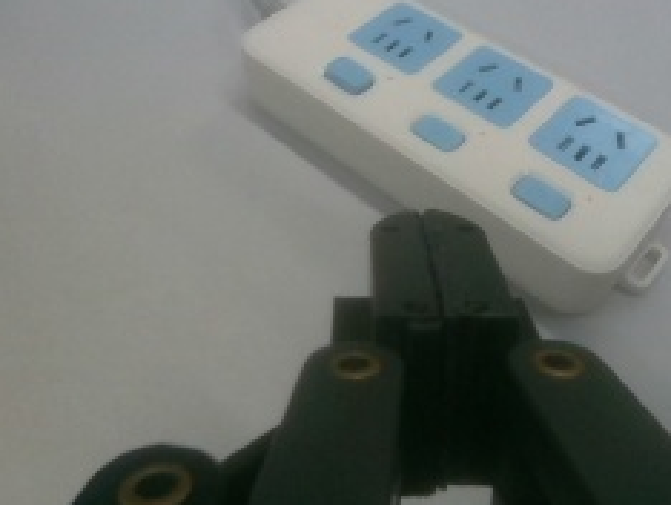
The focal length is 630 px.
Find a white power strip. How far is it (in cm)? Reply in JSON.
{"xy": [480, 139], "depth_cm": 21.5}
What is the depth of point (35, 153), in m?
0.25
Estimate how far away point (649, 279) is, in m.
0.21
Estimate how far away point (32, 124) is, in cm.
25.7
